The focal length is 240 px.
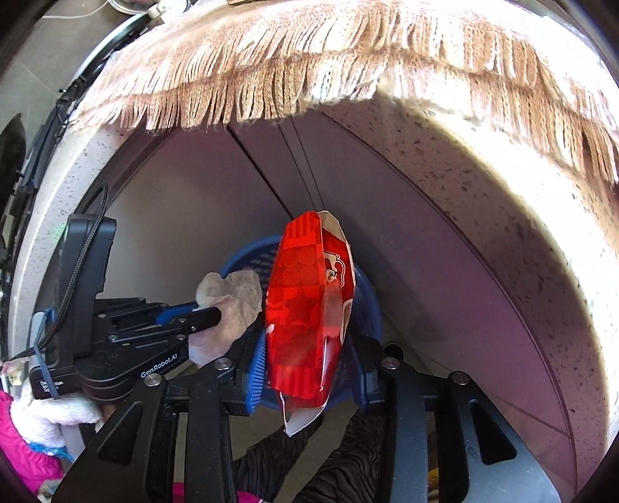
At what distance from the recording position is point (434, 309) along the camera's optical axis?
0.810 feet

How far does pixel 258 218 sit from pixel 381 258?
0.658 ft

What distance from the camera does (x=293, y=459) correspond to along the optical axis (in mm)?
437

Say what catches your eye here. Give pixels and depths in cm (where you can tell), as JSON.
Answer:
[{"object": "red packet", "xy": [302, 302], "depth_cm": 10.2}, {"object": "speckled tabletop", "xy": [522, 217]}, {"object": "fringed cloth", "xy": [310, 70], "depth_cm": 6.1}, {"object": "basket", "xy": [252, 255], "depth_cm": 32.7}, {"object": "tissue", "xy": [232, 294]}]

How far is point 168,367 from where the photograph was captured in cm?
11.9

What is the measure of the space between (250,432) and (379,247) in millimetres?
881

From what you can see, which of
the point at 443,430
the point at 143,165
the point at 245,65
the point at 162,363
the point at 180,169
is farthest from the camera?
the point at 180,169

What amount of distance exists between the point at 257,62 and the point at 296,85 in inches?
0.95

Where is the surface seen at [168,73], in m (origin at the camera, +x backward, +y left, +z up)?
(-0.091, 0.081, 0.109)

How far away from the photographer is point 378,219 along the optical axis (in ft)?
0.732

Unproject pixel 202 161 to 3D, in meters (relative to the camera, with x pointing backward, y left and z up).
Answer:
(-0.224, 0.111, 0.103)

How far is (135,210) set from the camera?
207 mm

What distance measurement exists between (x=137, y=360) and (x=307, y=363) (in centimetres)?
9.7

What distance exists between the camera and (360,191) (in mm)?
213

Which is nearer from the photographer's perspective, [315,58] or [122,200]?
[315,58]

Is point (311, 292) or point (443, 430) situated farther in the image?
point (311, 292)

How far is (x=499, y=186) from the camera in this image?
0.133 feet

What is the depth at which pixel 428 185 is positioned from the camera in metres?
0.067
